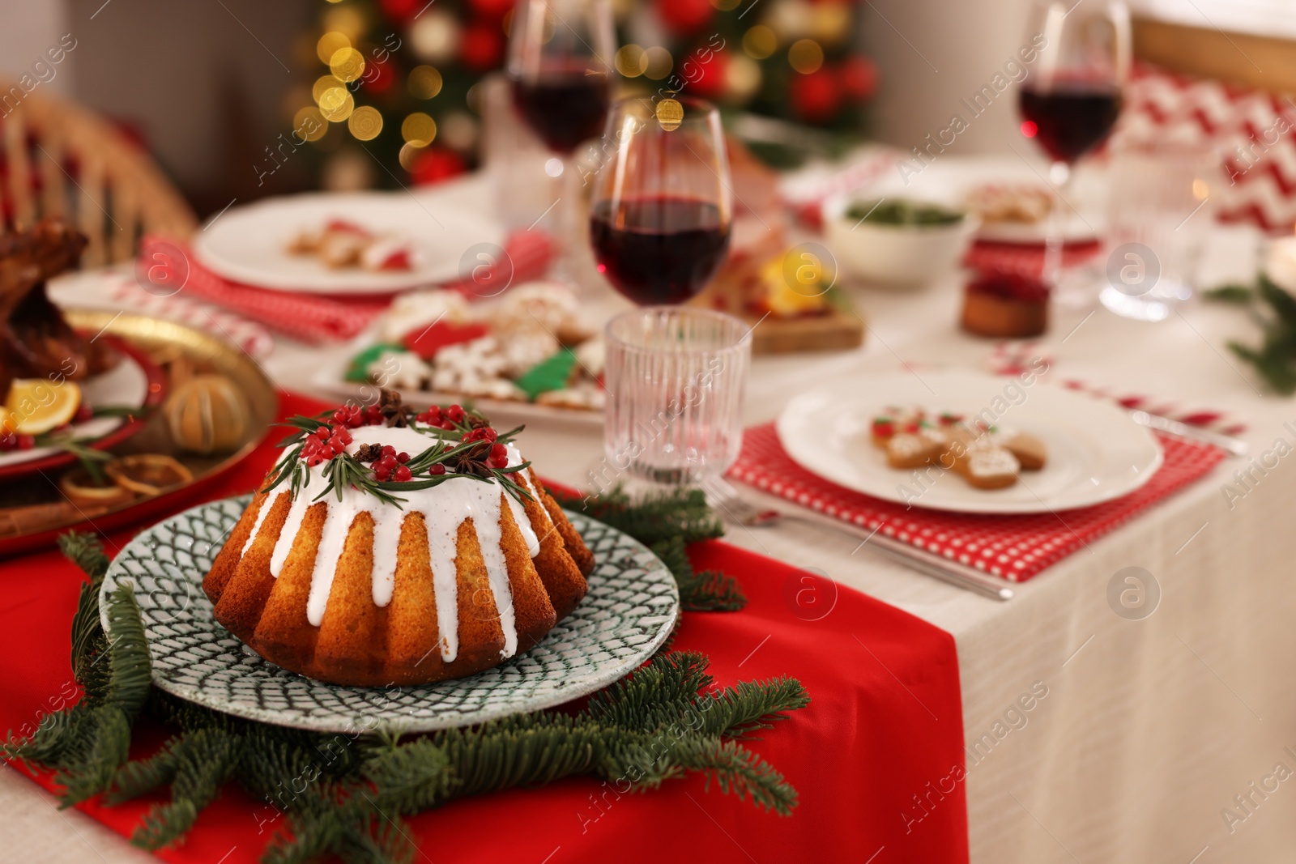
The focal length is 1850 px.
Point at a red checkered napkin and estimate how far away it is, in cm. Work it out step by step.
Position in the image: (967, 529)
Endpoints: (730, 474), (1208, 470)
Size in pixels = sqrt((1208 - 730)**2 + (474 - 470)**2) = 478 px
True size ~ 31.4 cm
Distance = focal length * true size / size in pixels = 1850 * 31.4 / 478 = 121.5 cm
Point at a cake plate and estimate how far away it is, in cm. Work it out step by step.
Position in the image: (442, 705)
Endpoints: (104, 627), (656, 647)
Size in pixels = sqrt((656 - 104)**2 + (647 - 627)**2) = 552 px
True size ~ 29.5 cm
Distance = focal length * true size / size in pixels = 1850 * 29.5 / 552 = 98.9 cm
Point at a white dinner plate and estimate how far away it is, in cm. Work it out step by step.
Position in the image: (998, 399)
Endpoints: (778, 425), (1161, 456)
Size in pixels = sqrt((1161 - 778)**2 + (456 - 425)**2) = 384 px
True size ~ 27.1 cm
Distance = focal length * true size / size in pixels = 1850 * 27.1 / 384 = 130.6 cm
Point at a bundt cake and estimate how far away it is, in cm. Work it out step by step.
Position in the image: (397, 551)
Endpoints: (202, 582), (576, 535)
Size in pixels = sqrt((576 - 202)**2 + (582 - 535)**2) = 377 px
True size ~ 19.8 cm
Distance = focal length * true size / size in pixels = 1850 * 19.8 / 377 = 97.2 cm
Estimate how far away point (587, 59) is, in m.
1.652
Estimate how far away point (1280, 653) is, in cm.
144.0
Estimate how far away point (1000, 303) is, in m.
1.591
